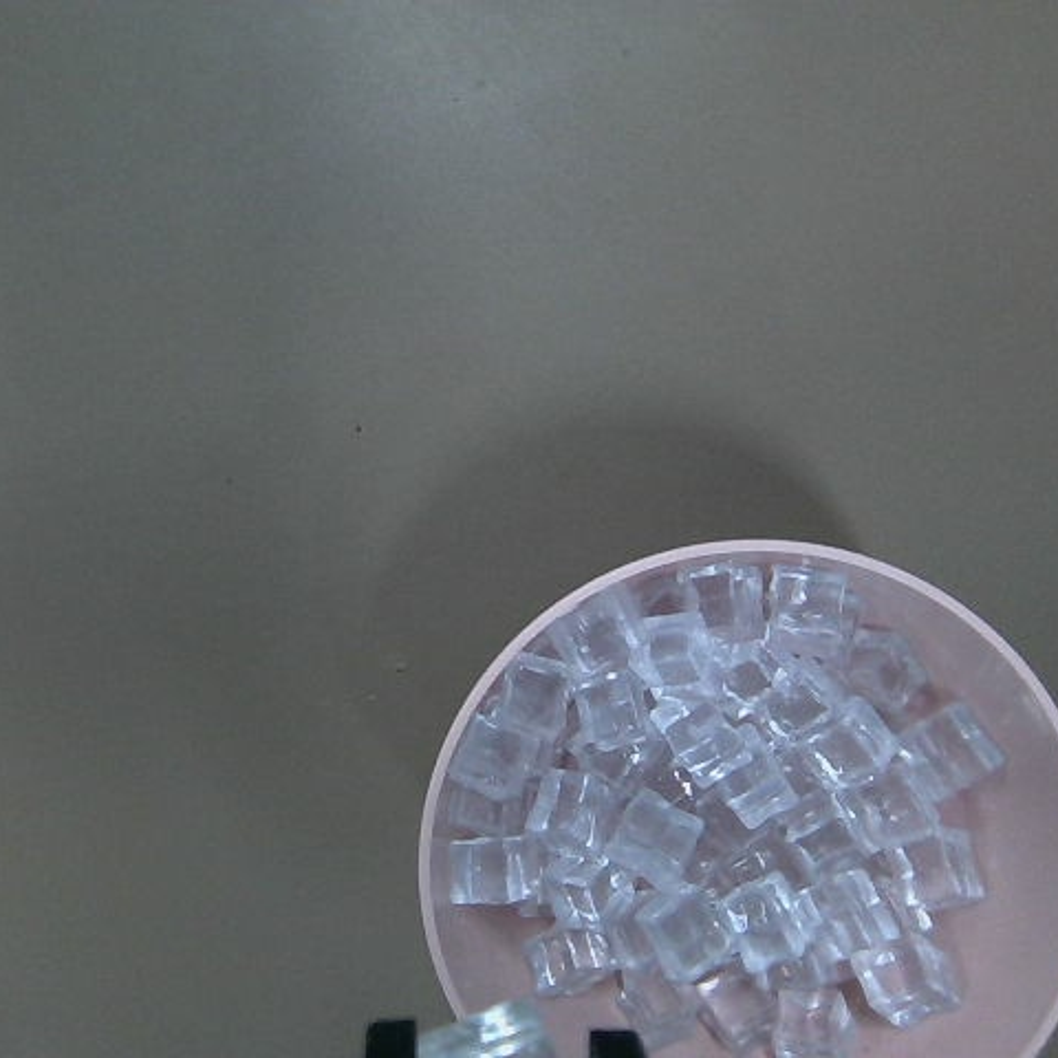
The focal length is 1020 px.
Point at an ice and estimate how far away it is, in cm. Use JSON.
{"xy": [907, 975], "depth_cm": 33.6}
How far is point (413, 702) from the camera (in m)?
0.402
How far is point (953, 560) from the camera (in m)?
0.388
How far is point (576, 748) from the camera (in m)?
0.337
